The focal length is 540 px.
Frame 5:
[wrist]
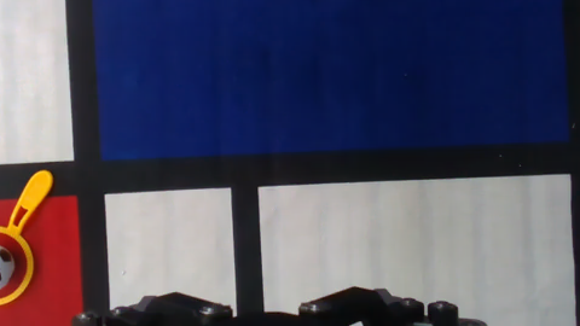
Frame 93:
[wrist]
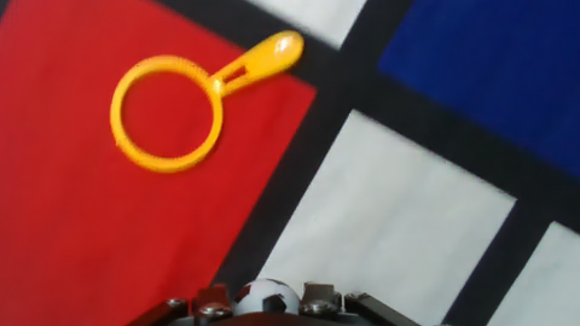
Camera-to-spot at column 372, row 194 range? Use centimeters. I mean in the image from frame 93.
29 centimeters.
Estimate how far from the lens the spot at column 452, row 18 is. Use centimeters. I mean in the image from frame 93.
28 centimeters.
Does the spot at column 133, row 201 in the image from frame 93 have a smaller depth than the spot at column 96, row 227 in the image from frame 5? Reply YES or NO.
YES.
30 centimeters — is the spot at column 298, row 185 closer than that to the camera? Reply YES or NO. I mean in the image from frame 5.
NO.
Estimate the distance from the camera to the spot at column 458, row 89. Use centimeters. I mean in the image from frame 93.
28 centimeters.
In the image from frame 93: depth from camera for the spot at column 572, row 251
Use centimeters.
29 centimeters.
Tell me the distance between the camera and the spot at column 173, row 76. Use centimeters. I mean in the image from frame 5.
42 centimeters.
